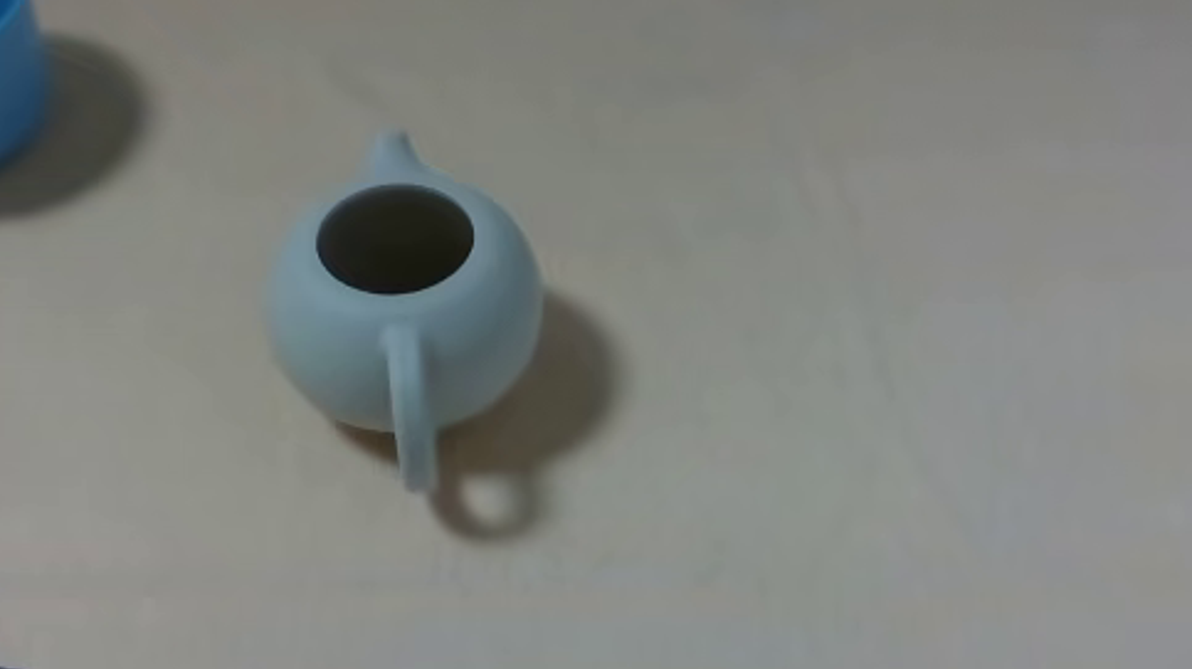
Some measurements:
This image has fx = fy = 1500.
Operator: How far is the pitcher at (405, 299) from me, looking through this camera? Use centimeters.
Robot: 43.6 cm
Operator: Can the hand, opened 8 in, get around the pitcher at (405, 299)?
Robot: Yes
